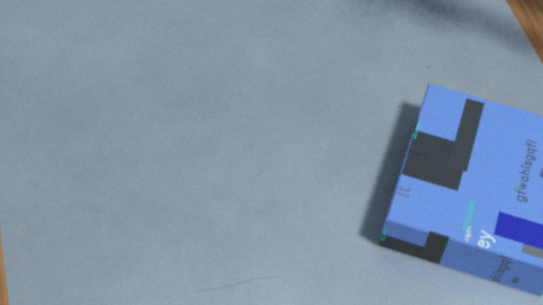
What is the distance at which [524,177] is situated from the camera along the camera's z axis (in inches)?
18.25

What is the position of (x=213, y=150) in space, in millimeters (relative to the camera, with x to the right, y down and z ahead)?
(-30, -1, 493)

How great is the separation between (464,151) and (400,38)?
0.341 ft

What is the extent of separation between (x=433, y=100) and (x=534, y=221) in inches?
3.24

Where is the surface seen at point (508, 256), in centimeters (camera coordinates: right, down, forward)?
(10.8, 4.7, 43.7)

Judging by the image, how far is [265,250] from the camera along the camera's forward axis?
45.9cm

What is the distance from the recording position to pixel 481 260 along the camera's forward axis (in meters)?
0.445

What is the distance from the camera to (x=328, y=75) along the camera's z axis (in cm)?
52.9

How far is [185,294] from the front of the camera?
0.442 meters

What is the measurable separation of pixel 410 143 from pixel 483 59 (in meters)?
0.100

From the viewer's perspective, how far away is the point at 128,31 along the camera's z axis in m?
0.540

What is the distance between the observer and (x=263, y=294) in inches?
17.51

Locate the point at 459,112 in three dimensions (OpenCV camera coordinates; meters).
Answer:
(0.095, -0.020, 0.486)

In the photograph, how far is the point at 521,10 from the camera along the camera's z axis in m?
0.570

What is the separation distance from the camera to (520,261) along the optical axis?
436mm
